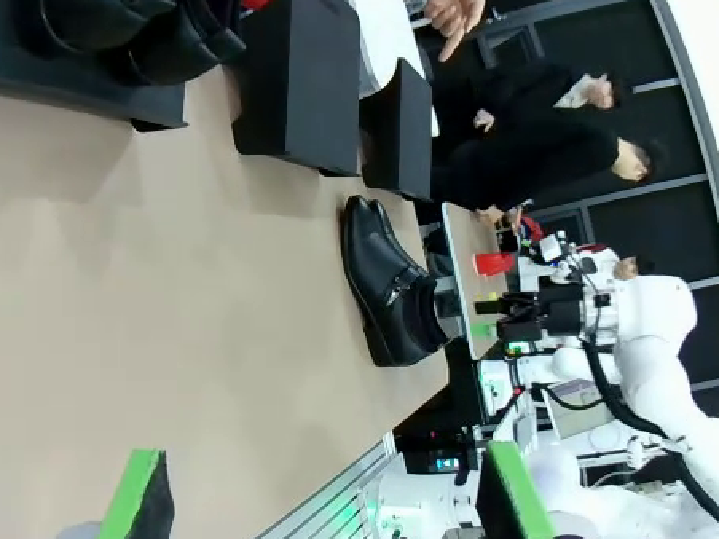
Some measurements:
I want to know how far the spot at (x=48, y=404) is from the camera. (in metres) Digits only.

0.35

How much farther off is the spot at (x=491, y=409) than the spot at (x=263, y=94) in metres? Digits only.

1.49

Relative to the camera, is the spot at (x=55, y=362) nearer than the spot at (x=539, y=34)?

Yes.

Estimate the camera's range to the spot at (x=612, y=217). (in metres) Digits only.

4.70

